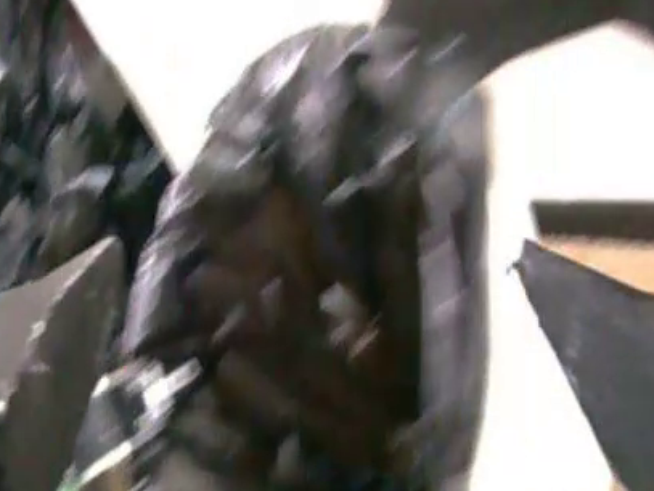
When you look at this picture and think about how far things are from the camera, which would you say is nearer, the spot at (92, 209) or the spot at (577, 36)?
The spot at (577, 36).
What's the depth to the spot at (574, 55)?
Around 20.4 in.
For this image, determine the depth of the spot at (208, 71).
Around 27.5 in.
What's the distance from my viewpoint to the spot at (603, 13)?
Around 18.6 in.
